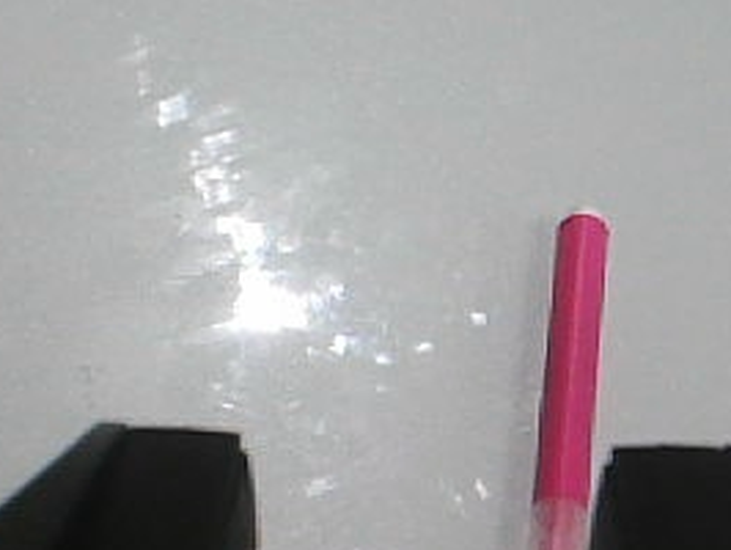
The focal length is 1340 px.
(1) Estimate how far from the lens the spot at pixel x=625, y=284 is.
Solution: 41.1 cm
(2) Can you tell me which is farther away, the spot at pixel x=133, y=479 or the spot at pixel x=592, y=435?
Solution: the spot at pixel x=592, y=435
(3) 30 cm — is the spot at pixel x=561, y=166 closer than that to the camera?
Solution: no
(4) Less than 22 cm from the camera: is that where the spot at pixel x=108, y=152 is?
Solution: no
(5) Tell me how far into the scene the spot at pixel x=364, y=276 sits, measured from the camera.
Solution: 40.8 cm
